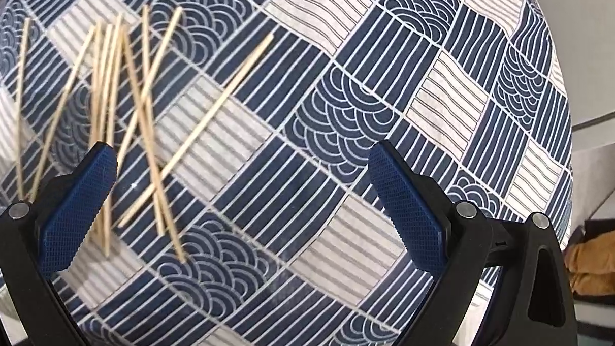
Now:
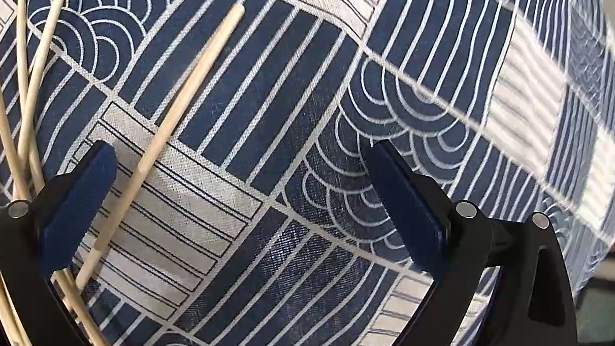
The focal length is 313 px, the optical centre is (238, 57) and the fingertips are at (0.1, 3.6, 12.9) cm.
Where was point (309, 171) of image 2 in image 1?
[297, 118]
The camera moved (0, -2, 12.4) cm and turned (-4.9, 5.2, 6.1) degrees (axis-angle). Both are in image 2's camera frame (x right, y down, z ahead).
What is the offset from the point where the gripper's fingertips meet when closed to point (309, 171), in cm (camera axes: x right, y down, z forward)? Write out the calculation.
Same point in image 1: (297, 118)
Lens distortion: small
Without the rotation = (297, 118) rotated by (4.9, -5.2, -6.1) degrees = (272, 85)
Disparity in y = 85 - 171 = -86 px
Pixels from centre = 85 - 57 = 28 px
Depth = (focal length · move down - pixels from centre · move ahead) / disparity = (313 · (-2) - 28 · 12.4) / (-86) = (-626 - 347.2) / (-86) = -973.2 / (-86) = 11.3 cm
Right of the camera ≈ 2.8 cm
Down from the camera ≈ 4.4 cm
Offset = (right, down, depth) - fingertips = (2.8, 4.4, 11.3) - (0.1, 3.6, 12.9) = (2.7, 0.8, -1.6) cm
Between the fingers? maybe
